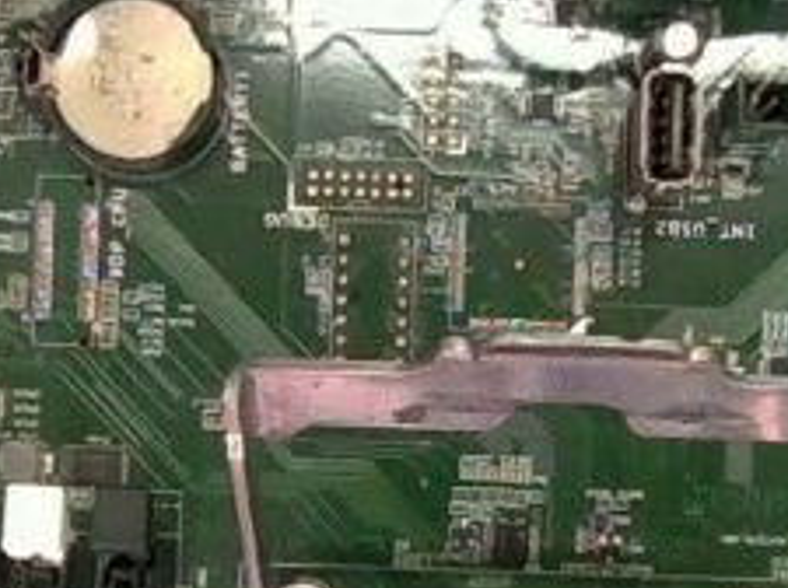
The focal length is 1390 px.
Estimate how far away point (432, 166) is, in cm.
17.7
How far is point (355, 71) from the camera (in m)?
0.176
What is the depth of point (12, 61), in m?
0.175
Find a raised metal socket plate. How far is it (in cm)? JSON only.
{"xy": [569, 393], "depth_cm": 16.8}
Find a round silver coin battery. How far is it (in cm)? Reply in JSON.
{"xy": [134, 78], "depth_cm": 17.0}
